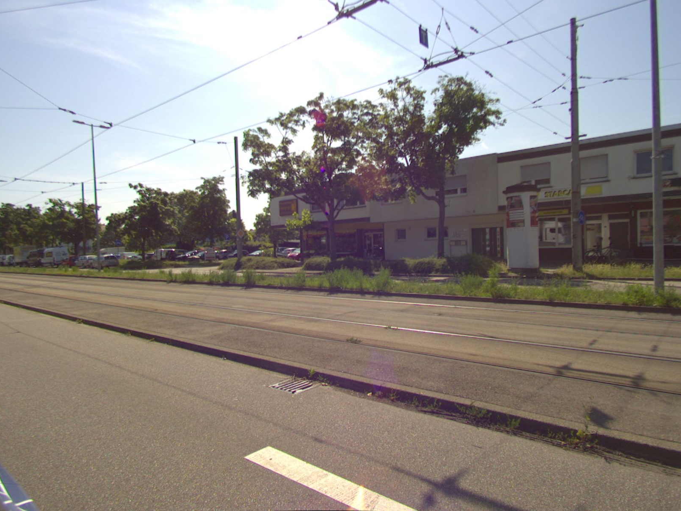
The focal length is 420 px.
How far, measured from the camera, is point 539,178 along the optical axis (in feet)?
85.9

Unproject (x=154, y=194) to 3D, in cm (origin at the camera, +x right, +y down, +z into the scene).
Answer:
(-2039, -650, 4592)

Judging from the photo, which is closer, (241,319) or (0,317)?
(241,319)

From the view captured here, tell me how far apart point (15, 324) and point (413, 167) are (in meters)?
18.1

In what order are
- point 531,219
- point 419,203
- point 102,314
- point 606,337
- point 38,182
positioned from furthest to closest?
1. point 419,203
2. point 38,182
3. point 531,219
4. point 102,314
5. point 606,337

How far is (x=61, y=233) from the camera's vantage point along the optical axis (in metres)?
56.8

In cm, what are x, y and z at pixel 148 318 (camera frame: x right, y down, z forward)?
(-452, 145, 987)

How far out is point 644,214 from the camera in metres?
28.5

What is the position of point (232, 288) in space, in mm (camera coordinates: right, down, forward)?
(-4290, 1296, 16711)

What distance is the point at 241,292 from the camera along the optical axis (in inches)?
615

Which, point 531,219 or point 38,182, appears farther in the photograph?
point 38,182

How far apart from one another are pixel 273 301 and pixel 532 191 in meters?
13.9

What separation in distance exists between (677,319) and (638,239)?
20.2 metres

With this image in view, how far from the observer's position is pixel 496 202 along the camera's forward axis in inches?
1091

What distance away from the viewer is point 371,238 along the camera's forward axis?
43.0 meters

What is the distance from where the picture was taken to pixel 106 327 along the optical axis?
913cm

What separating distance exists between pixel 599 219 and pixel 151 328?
89.1 feet

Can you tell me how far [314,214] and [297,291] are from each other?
23.5 meters

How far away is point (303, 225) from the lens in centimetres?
3475

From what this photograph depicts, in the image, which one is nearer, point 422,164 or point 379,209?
point 422,164

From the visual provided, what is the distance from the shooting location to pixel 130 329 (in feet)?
27.8

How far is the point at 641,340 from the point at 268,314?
281 inches

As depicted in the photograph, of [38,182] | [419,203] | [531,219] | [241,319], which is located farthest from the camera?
[419,203]
